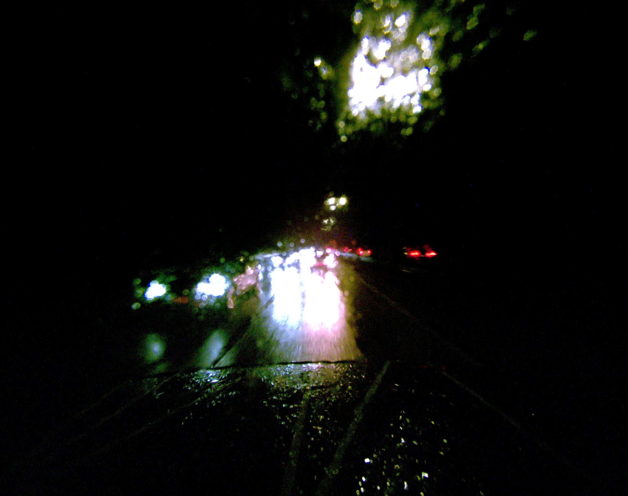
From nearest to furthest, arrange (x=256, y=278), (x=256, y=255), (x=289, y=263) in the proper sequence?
(x=256, y=278) → (x=289, y=263) → (x=256, y=255)

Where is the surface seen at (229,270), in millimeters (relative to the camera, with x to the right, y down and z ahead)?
(-2539, 582, 6557)

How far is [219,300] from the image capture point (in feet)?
17.9

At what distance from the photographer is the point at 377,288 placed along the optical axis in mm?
8710

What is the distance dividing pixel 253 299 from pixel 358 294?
145 inches

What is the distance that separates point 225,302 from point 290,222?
59440mm

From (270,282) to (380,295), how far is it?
234 inches

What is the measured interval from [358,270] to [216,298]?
407 inches

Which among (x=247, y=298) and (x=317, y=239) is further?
(x=317, y=239)

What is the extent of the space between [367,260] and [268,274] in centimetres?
704

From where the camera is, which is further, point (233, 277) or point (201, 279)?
point (233, 277)

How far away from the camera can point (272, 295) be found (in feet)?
26.5

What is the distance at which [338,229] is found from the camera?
41169mm

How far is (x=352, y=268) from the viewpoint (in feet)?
53.4

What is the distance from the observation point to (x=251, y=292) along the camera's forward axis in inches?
333

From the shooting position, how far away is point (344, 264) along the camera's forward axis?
68.8ft

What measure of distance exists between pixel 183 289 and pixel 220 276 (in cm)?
97

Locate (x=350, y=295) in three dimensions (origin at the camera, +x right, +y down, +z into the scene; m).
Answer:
(1.25, 1.56, 7.72)

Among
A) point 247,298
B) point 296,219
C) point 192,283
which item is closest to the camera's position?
point 192,283

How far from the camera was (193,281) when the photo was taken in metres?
5.17

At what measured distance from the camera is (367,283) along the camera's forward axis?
9.81m

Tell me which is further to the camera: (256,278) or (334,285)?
(334,285)

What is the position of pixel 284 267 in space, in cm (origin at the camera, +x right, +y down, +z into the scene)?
(-285, 158, 2013)
